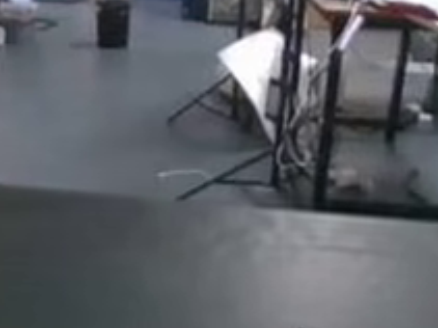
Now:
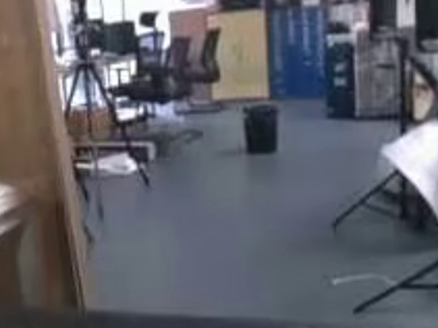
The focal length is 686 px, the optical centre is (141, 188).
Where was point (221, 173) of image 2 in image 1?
[69, 64]
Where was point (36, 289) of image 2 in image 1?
out of view
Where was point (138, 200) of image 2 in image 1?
out of view
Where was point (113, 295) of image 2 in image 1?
out of view
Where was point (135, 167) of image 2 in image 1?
out of view
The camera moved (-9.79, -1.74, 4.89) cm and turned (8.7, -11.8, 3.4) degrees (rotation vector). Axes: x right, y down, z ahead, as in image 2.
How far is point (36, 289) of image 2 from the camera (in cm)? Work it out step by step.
In image 1: out of view, so can't triangulate
Depth ≈ 133.6 cm
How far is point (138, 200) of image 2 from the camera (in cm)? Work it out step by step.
In image 1: out of view, so can't triangulate
Depth ≈ 424.1 cm
